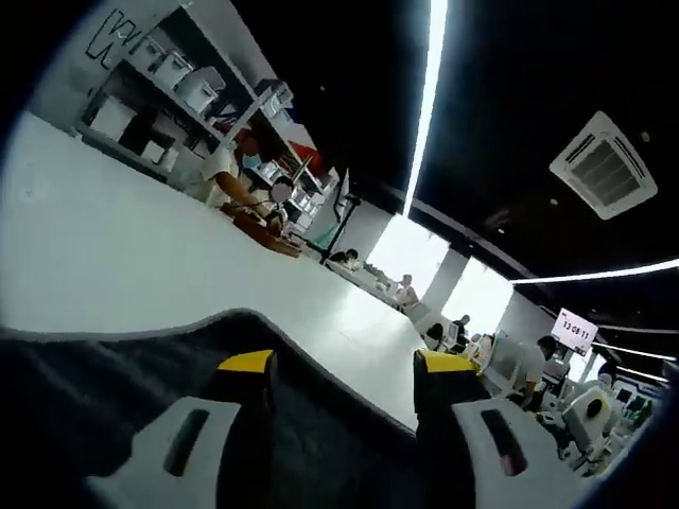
- Depth of point (303,132) minus depth of point (283,341)? In meters, please. Round it. Tell me briefly.
- Something like 3.6 m.
- How far is point (404,249) from where the picture was taken? In meters, please. Round it. Tell me briefly.
- Somewhere near 5.7 m.
- Is point (451,125) less than 1 m from the camera? (yes/no)
- No
- Distance from camera to point (371,304): does it exceed 0.8 m? (yes/no)
- Yes
